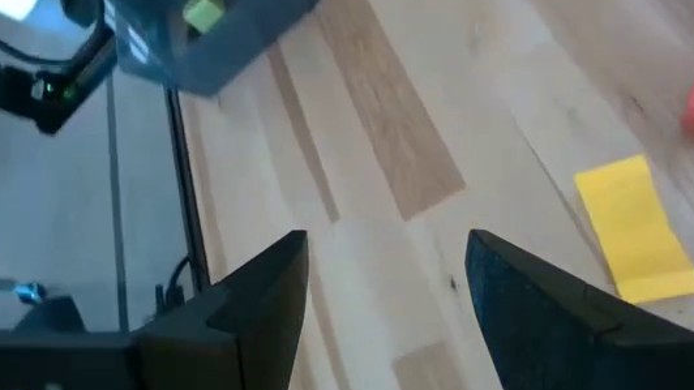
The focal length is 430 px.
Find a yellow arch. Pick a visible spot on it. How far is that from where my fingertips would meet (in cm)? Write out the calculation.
Where the fingertips would meet: pixel (388, 251), depth: about 10.9 cm
Yellow arch: pixel (637, 227), depth: about 19.1 cm
Ahead = object depth - fingertip depth = 19.1 - 10.9 = 8.2 cm
Right of the fingertips: about 12.1 cm
Down from the fingertips: about 0.3 cm
Distance = sqrt(ahead^2 + right^2 + down^2) = sqrt(8.2^2 + 12.1^2 + 0.3^2) = 14.6 cm
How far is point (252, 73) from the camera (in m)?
0.405
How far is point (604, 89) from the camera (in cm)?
22.9
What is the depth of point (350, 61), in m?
0.338
